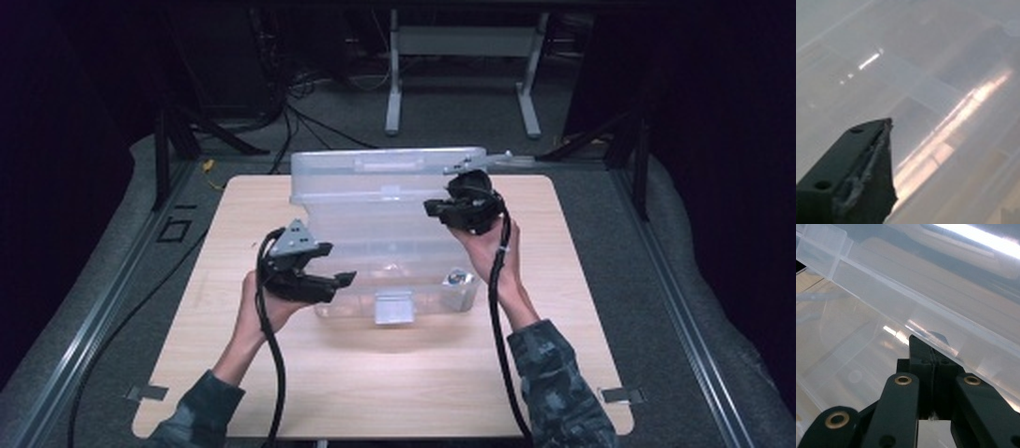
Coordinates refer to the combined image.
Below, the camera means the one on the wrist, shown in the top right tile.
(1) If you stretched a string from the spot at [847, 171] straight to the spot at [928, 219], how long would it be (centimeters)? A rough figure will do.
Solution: 20 cm
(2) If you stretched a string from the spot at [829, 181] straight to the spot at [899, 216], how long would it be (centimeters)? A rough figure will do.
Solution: 21 cm
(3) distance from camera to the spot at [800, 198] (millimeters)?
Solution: 80 mm
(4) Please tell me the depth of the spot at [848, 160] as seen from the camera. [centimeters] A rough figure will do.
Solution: 9 cm
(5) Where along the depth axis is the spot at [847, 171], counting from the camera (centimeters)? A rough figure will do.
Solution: 8 cm
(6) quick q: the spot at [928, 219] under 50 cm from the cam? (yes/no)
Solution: Yes
